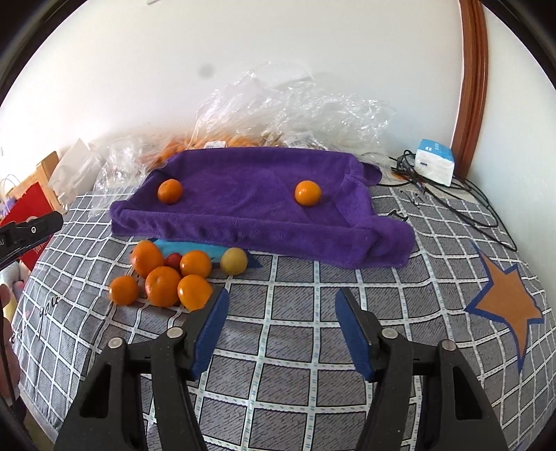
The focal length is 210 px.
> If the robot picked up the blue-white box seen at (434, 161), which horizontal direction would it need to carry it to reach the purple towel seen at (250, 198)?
left
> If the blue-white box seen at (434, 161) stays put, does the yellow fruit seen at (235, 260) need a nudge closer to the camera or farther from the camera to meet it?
farther
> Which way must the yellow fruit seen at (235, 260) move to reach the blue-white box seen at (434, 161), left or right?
right
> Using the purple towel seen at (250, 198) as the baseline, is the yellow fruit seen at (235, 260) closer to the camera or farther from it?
closer
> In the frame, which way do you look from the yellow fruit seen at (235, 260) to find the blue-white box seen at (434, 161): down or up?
up
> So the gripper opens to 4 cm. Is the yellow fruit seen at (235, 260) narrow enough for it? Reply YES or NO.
YES.
